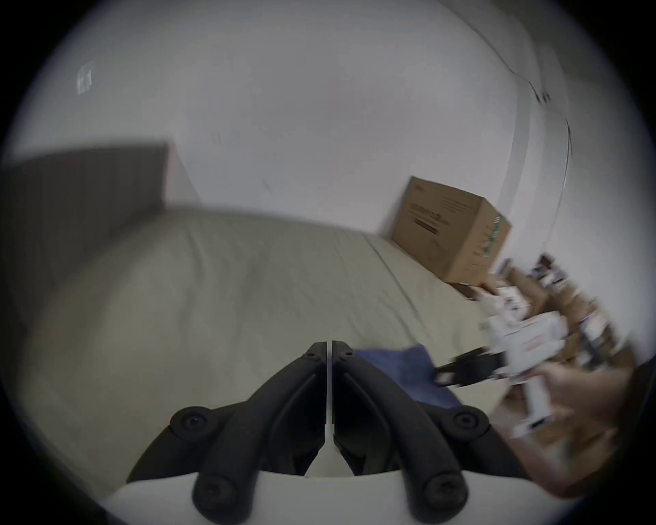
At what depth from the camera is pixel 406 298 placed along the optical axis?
0.626 m

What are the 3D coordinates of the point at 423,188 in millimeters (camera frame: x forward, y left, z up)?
(1128, -627, 493)

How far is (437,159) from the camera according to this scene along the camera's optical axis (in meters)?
1.191

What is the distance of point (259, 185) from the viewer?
977 millimetres

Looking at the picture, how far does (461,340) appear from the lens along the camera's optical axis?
19.60 inches

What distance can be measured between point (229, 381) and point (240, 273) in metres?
0.304

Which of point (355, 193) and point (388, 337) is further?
point (355, 193)

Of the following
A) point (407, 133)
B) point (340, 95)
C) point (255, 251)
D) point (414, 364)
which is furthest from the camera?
point (407, 133)

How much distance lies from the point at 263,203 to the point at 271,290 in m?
0.743

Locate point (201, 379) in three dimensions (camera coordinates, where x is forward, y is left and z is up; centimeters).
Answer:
(21.3, 18.6, -17.1)

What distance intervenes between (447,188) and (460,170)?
659 millimetres

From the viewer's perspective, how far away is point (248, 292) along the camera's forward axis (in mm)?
425

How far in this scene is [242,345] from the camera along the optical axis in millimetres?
296

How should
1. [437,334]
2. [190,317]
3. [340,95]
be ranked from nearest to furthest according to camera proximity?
[190,317] → [437,334] → [340,95]

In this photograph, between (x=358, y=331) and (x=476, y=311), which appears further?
(x=476, y=311)

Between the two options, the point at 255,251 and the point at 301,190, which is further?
the point at 301,190

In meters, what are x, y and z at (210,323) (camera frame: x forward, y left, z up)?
(0.310, 0.219, -0.113)

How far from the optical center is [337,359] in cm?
8.5

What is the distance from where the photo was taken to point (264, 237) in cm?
73.4

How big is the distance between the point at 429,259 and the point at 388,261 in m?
0.338

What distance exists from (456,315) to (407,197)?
93.0 centimetres

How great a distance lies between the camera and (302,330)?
1.238 feet

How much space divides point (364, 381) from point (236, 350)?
0.955ft
